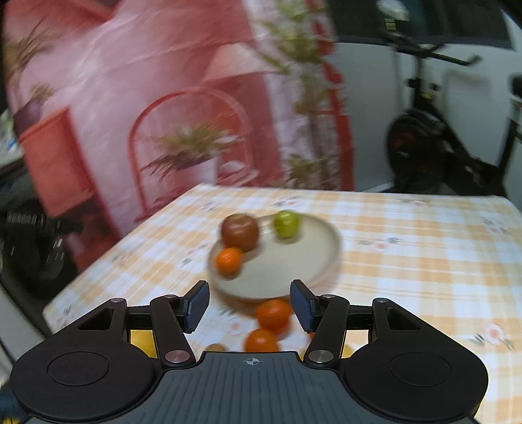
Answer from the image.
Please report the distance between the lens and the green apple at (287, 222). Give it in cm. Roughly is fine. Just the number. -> 37
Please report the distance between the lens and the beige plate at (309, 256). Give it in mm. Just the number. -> 342
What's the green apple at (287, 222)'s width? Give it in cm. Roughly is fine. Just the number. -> 4
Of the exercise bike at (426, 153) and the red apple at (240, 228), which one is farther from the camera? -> exercise bike
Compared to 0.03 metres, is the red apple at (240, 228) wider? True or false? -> True.
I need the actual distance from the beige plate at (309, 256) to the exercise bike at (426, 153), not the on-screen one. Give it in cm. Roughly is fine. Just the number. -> 115
